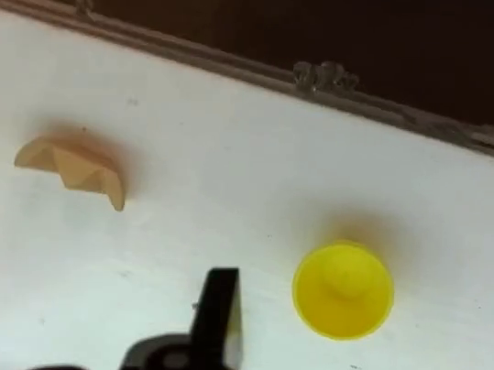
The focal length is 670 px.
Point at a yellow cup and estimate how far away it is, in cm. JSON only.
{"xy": [344, 288], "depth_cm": 40.7}
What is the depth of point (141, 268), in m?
0.442
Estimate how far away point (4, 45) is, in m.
0.425
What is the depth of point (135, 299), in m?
0.448
